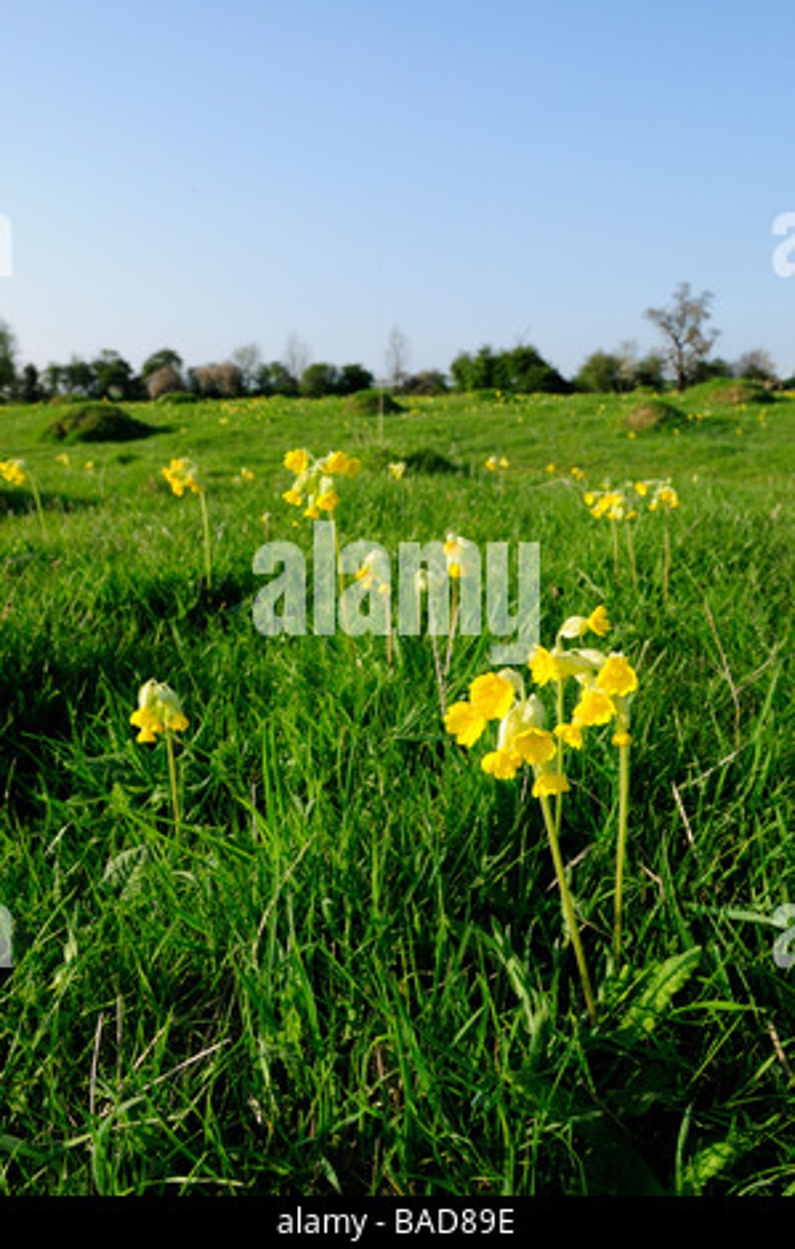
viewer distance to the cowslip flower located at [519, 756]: 41.0 centimetres
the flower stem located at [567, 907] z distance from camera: 42.9 centimetres
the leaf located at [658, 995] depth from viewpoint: 44.2 centimetres
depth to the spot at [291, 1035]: 44.0 centimetres
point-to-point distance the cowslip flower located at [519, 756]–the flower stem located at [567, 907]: 7.8 centimetres
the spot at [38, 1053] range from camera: 45.6 centimetres
